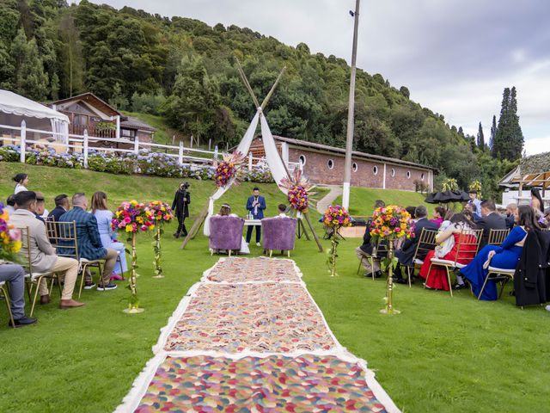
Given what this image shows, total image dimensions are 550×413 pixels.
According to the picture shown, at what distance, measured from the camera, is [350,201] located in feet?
75.6

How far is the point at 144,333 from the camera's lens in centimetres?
448

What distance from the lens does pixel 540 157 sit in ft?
72.2

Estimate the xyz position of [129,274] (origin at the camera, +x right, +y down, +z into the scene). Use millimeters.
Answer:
(-2905, 1346, 7793)

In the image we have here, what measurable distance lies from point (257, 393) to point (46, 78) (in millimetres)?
43059

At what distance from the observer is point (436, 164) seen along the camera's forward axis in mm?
49625

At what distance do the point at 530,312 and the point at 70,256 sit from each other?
22.6ft

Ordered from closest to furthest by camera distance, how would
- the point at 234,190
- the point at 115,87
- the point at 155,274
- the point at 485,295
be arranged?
1. the point at 485,295
2. the point at 155,274
3. the point at 234,190
4. the point at 115,87

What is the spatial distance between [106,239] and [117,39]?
156ft

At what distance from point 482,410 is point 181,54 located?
5639cm

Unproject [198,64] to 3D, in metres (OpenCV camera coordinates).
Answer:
(-8.01, -14.72, 40.69)

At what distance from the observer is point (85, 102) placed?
29047 mm

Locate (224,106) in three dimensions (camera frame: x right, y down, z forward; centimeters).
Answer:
(-546, -1088, 4247)

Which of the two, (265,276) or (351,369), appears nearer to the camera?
(351,369)

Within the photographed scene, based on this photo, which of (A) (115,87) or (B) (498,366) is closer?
(B) (498,366)

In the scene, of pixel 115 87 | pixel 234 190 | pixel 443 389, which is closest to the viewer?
pixel 443 389

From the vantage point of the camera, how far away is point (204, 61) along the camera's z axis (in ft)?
165

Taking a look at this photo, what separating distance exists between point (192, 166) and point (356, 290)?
512 inches

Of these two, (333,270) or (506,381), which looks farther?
(333,270)

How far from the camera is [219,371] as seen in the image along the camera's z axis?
11.5 ft

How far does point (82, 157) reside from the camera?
50.6 ft

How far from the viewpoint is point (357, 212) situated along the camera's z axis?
846 inches

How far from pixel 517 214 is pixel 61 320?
6.60 metres
